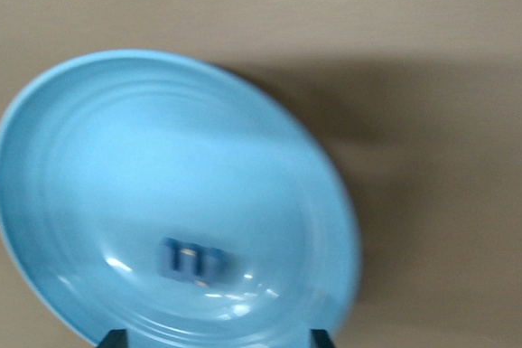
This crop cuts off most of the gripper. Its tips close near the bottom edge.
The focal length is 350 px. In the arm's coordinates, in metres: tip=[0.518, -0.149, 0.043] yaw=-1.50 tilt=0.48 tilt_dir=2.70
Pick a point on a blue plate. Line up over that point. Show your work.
Blue plate: pixel (169, 209)
Spot straight below the gripper: (242, 278)
Offset right in the image ≈ -0.041 m
Offset up in the image ≈ 0.040 m
Image right, in the arm's axes = (cos(yaw), sin(yaw)) = (cos(-1.50), sin(-1.50)) = (0.071, -0.997)
Image up, in the arm's axes = (-sin(yaw), cos(yaw)) = (0.997, 0.071)
Move = offset right · image right + offset up · image up = -0.041 · (0.071, -0.997) + 0.040 · (0.997, 0.071) = (0.037, 0.044) m
Goal = tip + move = (0.518, -0.149) + (0.037, 0.044) = (0.555, -0.105) m
Distance to move = √(0.037² + 0.044²) = 0.057 m
Already lined up (within 0.02 m)? 0.057 ≥ 0.02, so no
